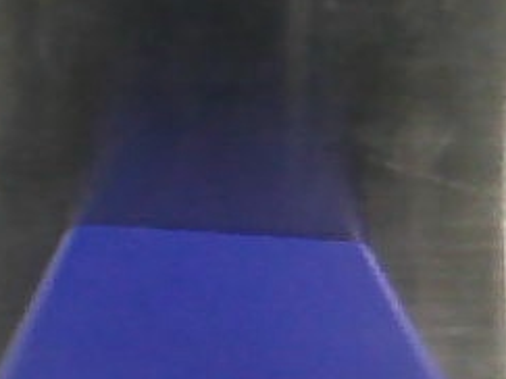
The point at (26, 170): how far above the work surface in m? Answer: It's 0.000 metres up.
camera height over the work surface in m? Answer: It's 0.147 metres up.
